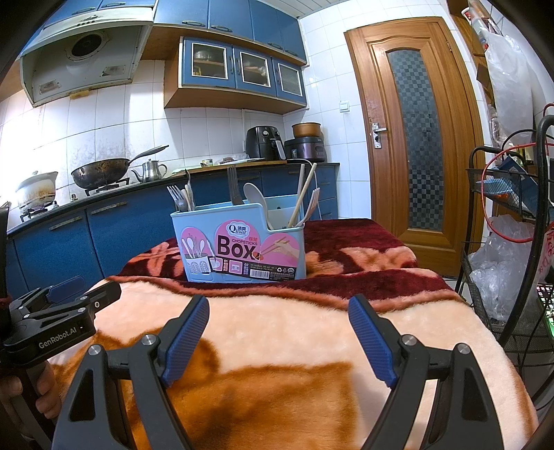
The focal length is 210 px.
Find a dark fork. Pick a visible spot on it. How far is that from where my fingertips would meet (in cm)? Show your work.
Where the fingertips would meet: at (279, 298), depth ≈ 12.9 cm
Dark fork: at (235, 197), depth ≈ 26.4 cm
Ahead = object depth - fingertip depth = 26.4 - 12.9 = 13.5 cm
Right of the fingertips ≈ -5.5 cm
Down from the fingertips ≈ -9.1 cm
Distance = √(ahead² + right² + down²) = √(13.5² + (-5.5)² + (-9.1)²) = 17.2 cm
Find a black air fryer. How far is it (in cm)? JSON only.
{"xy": [264, 143], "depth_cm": 127.8}
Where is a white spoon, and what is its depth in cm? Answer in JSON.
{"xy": [252, 192], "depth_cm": 29.7}
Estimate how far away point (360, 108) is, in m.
1.253
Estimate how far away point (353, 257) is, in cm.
32.6
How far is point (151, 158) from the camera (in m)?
1.063
